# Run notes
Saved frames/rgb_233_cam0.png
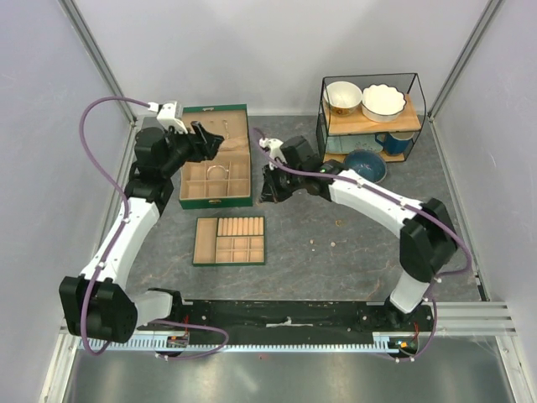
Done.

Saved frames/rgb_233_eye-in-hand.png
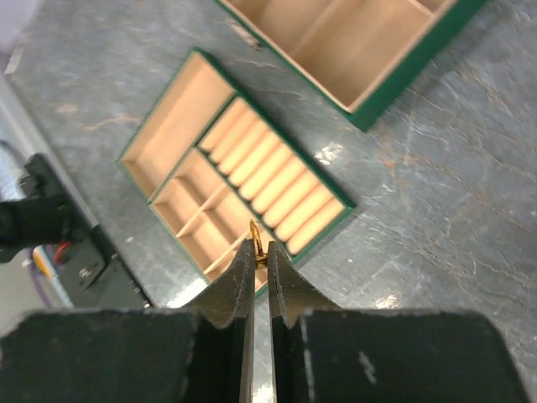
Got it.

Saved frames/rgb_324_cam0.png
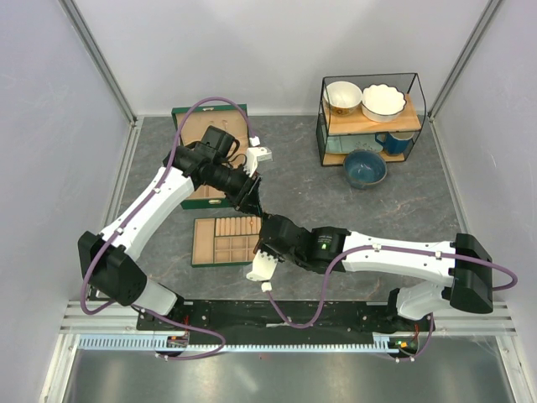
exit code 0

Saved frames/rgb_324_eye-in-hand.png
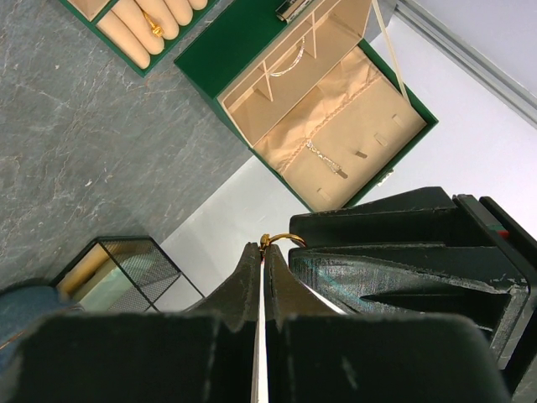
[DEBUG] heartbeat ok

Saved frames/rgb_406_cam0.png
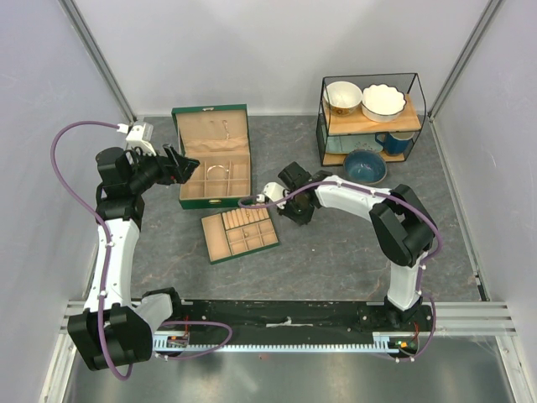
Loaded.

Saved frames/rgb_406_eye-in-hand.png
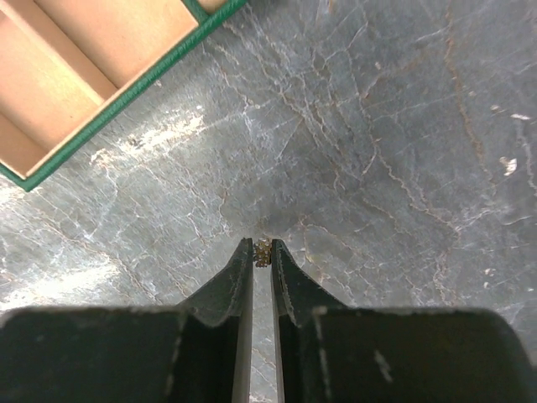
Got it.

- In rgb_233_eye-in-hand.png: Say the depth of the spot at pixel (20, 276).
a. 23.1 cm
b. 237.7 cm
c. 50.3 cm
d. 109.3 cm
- c
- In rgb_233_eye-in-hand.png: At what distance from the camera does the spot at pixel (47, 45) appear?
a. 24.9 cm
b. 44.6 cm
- b
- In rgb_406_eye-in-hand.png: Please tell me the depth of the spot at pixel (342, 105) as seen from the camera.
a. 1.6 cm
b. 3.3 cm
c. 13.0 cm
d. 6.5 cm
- c
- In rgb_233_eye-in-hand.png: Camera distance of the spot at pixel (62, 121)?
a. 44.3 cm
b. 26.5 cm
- a
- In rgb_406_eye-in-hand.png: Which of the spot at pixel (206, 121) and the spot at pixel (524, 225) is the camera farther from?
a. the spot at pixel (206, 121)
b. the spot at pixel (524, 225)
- b
